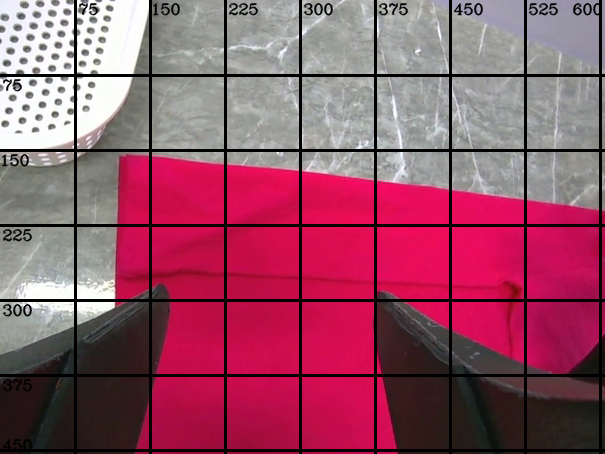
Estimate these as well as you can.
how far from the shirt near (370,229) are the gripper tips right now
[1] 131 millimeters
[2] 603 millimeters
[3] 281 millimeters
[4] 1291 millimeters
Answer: [3] 281 millimeters
